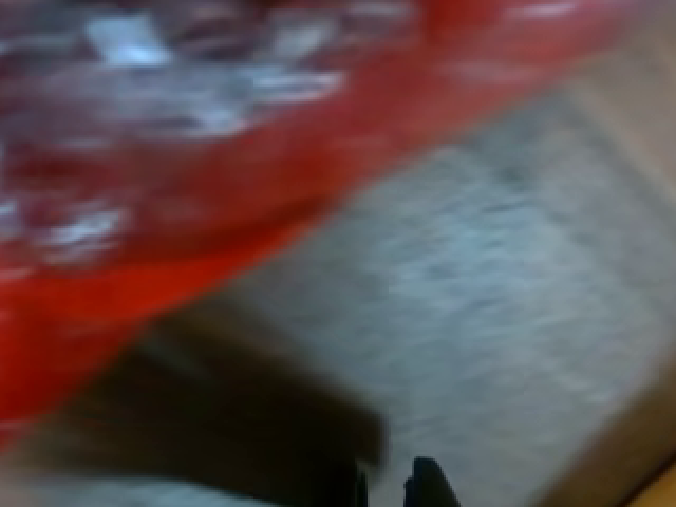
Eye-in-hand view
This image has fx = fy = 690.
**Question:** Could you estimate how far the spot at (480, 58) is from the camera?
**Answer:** About 7.3 centimetres

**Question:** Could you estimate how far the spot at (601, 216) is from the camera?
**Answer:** About 9.7 centimetres

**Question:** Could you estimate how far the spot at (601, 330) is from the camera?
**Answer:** About 10.8 centimetres

